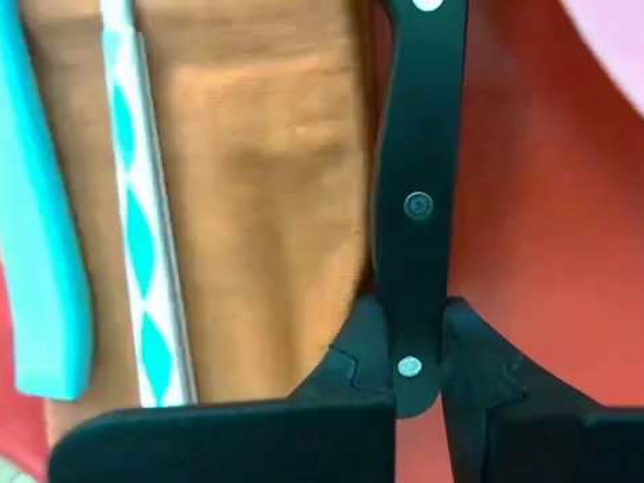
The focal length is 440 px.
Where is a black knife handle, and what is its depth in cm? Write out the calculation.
Location: (419, 134)
Endpoints: (372, 205), (451, 209)
Span in pixels = √((451 - 372)² + (209 - 205)²) = 79 px
Actual span ≈ 1.7 cm
Distance = focal length · actual span / span in pixels = 440 · 1.7 / 79 = 9.5 cm
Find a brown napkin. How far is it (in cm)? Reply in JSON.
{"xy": [255, 73], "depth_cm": 9.7}
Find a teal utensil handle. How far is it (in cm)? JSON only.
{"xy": [31, 219], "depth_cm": 10.8}
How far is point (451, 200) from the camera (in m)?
0.09
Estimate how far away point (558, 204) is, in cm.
11.3
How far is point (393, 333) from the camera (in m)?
0.08
